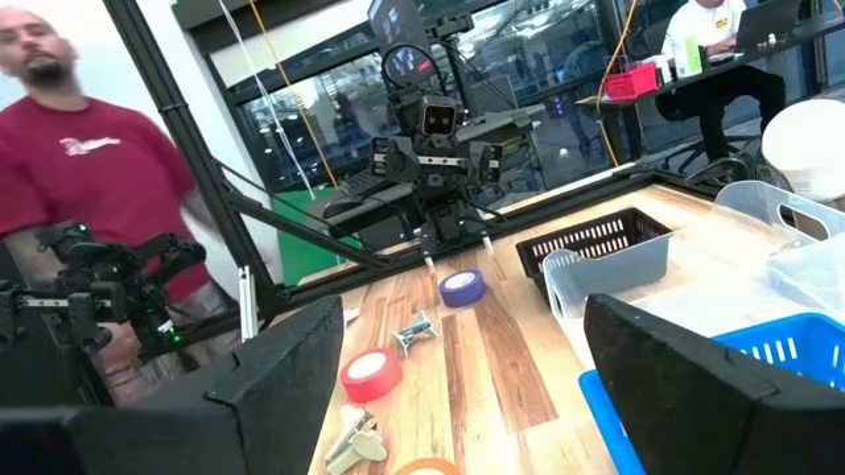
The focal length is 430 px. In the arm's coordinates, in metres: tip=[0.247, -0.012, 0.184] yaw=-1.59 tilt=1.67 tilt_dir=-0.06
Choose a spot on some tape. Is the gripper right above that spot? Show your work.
Tape: pixel (371, 375)
Spot straight below the gripper: below the picture
Error right in the picture: about -0.139 m
Error up in the picture: about 0.295 m
Picture right, in the arm's axes = (cos(yaw), sin(yaw)) = (cos(-1.59), sin(-1.59)) = (-0.019, -1.000)
Picture up, in the arm's axes = (-sin(yaw), cos(yaw)) = (1.000, -0.019)
Move = error right * picture right + error up * picture up = -0.139 * (-0.019, -1.000) + 0.295 * (1.000, -0.019) = (0.298, 0.133) m
Target = tip + move = (0.247, -0.012) + (0.298, 0.133) = (0.545, 0.121) m
Length of the move = sqrt(0.298^2 + 0.133^2) = 0.326 m
Lined up (within 0.02 m)? 0.326 >= 0.02, so no
